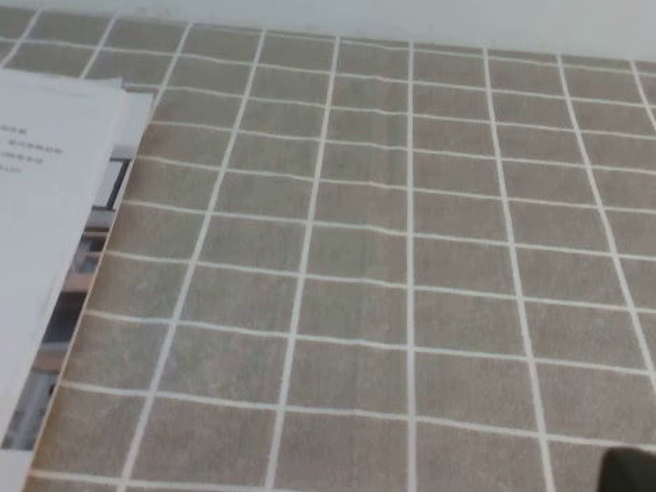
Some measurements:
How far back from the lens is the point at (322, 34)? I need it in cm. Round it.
56
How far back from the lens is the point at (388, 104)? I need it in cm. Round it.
50
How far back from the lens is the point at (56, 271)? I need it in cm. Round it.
34
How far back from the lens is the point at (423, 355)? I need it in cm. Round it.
34
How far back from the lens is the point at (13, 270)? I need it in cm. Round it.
34
